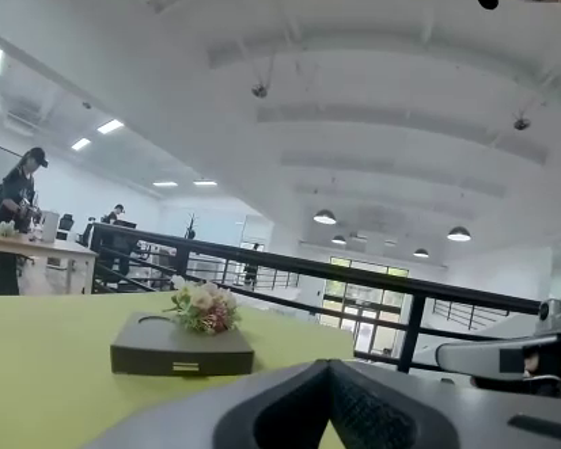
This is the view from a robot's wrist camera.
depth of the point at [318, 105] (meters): 3.3
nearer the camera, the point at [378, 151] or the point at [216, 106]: point at [216, 106]
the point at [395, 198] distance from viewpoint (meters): 4.7
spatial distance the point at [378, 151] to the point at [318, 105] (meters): 1.5
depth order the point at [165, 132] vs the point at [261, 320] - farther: point at [165, 132]
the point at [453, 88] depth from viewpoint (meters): 2.0
